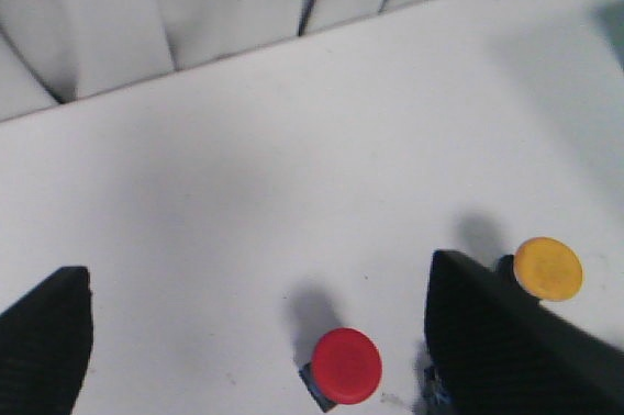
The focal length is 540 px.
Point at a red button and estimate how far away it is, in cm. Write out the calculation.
Pixel: (346, 363)
Edge pixels: (311, 366), (381, 366)
Apparent size = 381 − 311 = 70 px
Real size ≈ 3.6 cm
Depth = focal length × real size / apparent size = 540 × 3.6 / 70 = 27.8 cm
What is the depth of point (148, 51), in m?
0.428
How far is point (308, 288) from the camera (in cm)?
39.7
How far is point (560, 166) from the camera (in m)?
0.445
